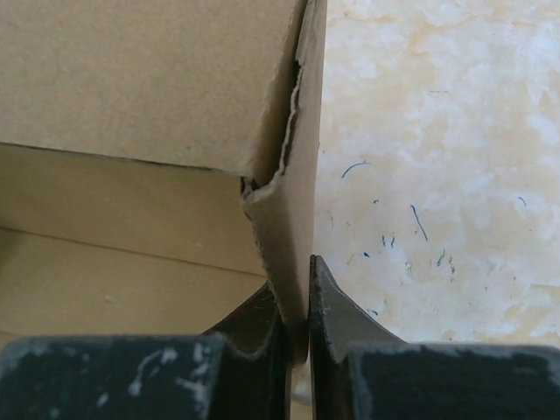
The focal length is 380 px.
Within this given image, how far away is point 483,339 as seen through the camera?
0.20 m

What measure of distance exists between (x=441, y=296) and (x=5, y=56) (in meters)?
0.21

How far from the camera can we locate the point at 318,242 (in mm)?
233

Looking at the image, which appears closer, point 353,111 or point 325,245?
point 325,245

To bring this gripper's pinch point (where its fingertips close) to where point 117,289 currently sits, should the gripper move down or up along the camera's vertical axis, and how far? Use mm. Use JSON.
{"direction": "down", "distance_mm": 25}

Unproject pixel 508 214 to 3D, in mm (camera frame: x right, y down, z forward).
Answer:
(141, 3, 220)

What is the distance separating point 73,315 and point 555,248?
0.941 ft

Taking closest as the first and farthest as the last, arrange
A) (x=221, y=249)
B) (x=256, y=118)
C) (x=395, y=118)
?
(x=256, y=118)
(x=221, y=249)
(x=395, y=118)

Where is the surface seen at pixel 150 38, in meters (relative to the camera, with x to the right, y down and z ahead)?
(-0.027, -0.036, 0.082)

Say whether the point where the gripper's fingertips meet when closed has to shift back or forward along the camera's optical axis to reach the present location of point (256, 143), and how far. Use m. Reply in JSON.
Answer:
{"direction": "back", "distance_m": 0.082}

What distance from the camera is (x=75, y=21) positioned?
8.7 cm

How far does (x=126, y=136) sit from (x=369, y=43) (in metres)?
0.26

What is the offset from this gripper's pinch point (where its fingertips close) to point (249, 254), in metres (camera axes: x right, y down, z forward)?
(-0.025, 0.002, 0.054)

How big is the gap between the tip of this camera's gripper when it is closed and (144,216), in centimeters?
8.4

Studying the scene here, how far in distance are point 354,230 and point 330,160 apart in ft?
0.17

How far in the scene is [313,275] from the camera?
119mm

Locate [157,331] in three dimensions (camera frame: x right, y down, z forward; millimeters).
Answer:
(-70, 70, 223)

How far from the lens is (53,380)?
0.03m

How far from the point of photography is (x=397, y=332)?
0.678ft

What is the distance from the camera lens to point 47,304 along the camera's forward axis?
234 mm

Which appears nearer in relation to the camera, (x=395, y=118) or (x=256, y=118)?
(x=256, y=118)

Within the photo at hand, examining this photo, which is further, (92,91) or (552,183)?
(552,183)

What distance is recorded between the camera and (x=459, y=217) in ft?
0.74

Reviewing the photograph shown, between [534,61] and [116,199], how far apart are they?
0.942 feet

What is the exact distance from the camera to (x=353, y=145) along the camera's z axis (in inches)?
9.97

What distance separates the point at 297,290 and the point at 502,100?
0.792 ft

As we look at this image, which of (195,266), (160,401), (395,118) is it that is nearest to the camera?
(160,401)
